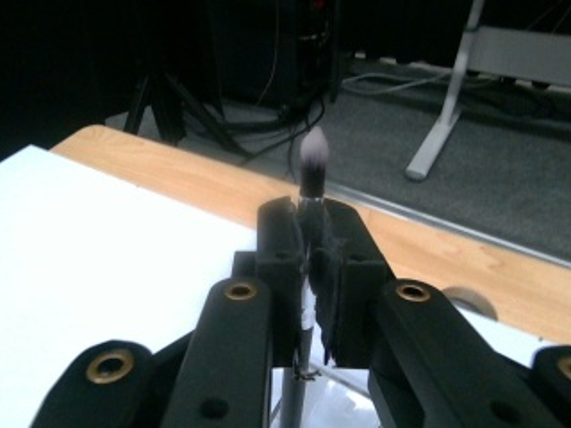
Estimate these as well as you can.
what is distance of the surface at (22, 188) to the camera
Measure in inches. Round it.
17 in
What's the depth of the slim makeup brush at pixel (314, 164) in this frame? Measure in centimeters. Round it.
10 cm
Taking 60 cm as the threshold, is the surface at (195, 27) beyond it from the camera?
yep
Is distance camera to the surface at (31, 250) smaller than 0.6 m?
yep
